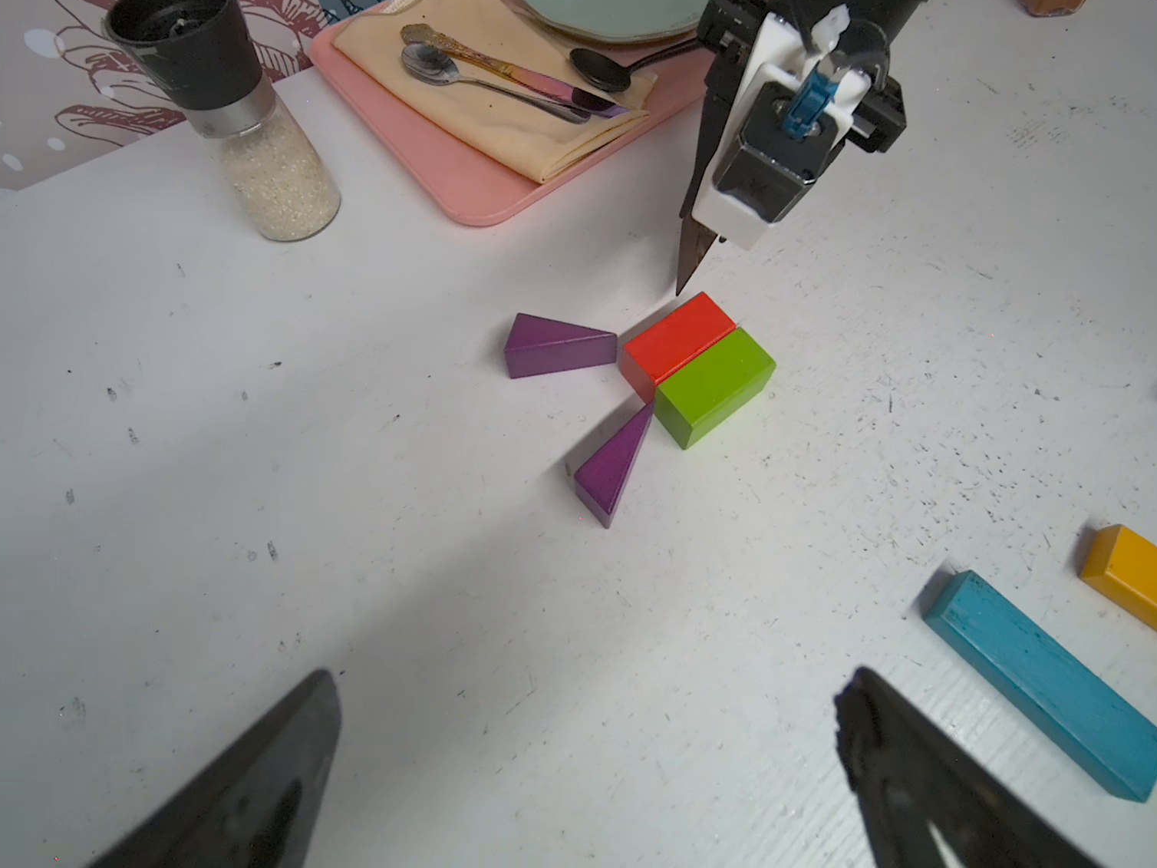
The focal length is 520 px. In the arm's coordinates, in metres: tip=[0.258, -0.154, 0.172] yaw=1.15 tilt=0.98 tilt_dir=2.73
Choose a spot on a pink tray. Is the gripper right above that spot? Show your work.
Pink tray: at (479, 188)
Going straight down, the gripper lands at: (591, 701)
Error right in the image ≈ -0.080 m
Error up in the image ≈ 0.305 m
Image right, in the arm's axes = (cos(yaw), sin(yaw)) = (cos(1.15), sin(1.15)) = (0.408, 0.913)
Image up, in the arm's axes = (-sin(yaw), cos(yaw)) = (-0.913, 0.408)
Move = error right · image right + error up · image up = -0.080 · (0.408, 0.913) + 0.305 · (-0.913, 0.408) = (-0.311, 0.051) m
Goal = tip + move = (0.258, -0.154) + (-0.311, 0.051) = (-0.053, -0.103) m
Distance to move = √((-0.311)² + 0.051²) = 0.315 m
Lined up (within 0.02 m)? 0.315 ≥ 0.02, so no
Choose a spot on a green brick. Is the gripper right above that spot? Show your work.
Green brick: at (724, 377)
Going straight down, the gripper lands at: (591, 701)
Error right in the image ≈ 0.071 m
Error up in the image ≈ 0.142 m
Image right, in the arm's axes = (cos(yaw), sin(yaw)) = (cos(1.15), sin(1.15)) = (0.408, 0.913)
Image up, in the arm's axes = (-sin(yaw), cos(yaw)) = (-0.913, 0.408)
Move = error right · image right + error up · image up = 0.071 · (0.408, 0.913) + 0.142 · (-0.913, 0.408) = (-0.101, 0.123) m
Goal = tip + move = (0.258, -0.154) + (-0.101, 0.123) = (0.157, -0.031) m
Distance to move = √((-0.101)² + 0.123²) = 0.159 m
Lined up (within 0.02 m)? 0.159 ≥ 0.02, so no
